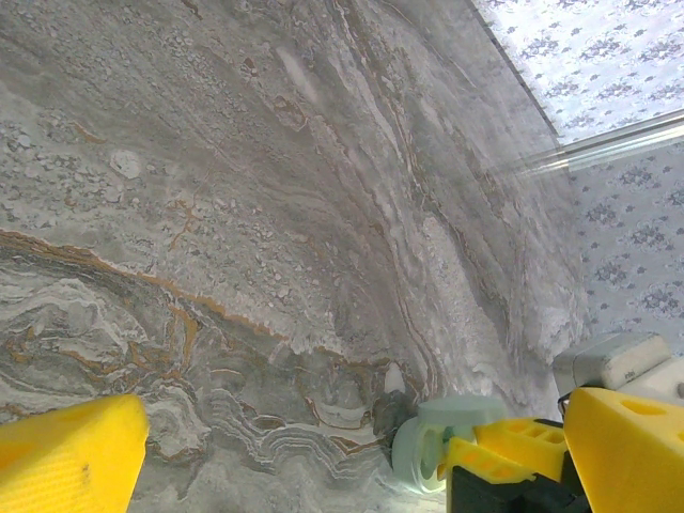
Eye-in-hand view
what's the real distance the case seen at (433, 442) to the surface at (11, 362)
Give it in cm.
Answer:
20
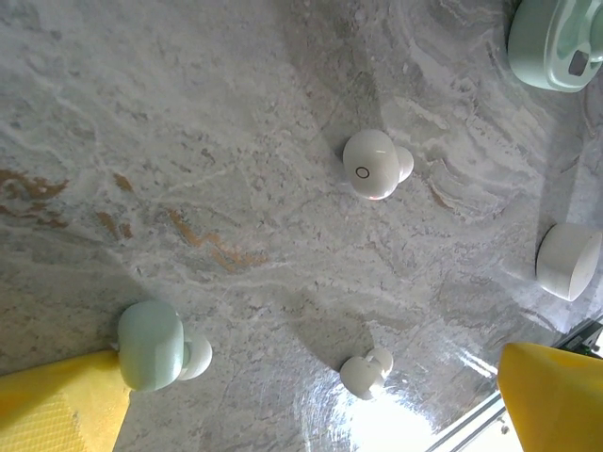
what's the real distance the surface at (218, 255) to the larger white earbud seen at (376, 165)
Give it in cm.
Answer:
5
